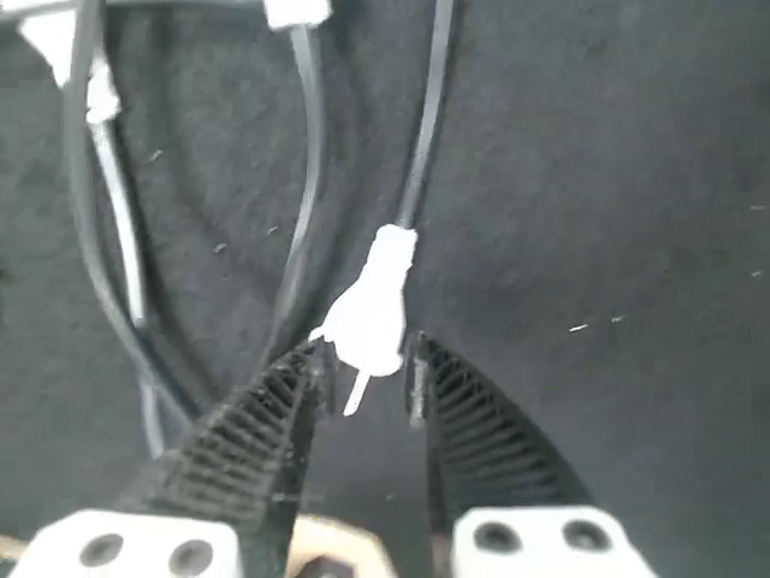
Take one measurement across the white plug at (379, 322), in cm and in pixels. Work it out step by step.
Physical size ≈ 2.2 cm
Opposite edges: (339, 296), (402, 337)
Apparent size = sqrt((402 - 339)^2 + (337 - 296)^2) = 75 px
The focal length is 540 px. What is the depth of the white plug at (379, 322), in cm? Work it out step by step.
Distance = focal length * physical size / apparent size = 540 * 2.2 / 75 = 15.8 cm
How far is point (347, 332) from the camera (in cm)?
15.9
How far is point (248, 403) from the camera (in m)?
0.104
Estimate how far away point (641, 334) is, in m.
0.162
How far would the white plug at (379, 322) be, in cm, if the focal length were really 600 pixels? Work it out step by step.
Distance = focal length * physical size / apparent size = 600 * 2.2 / 75 = 17.6 cm
